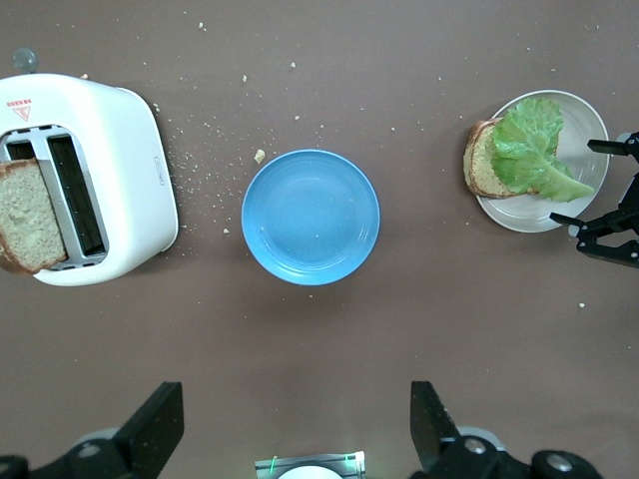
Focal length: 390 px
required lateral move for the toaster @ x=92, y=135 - Left
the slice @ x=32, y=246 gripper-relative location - 28 cm left, 4 cm up and 22 cm forward
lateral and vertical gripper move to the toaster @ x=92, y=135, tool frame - 22 cm left and 15 cm up
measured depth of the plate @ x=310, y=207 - 57 cm
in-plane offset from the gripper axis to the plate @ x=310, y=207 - 1 cm left and 8 cm up
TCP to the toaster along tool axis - 24 cm
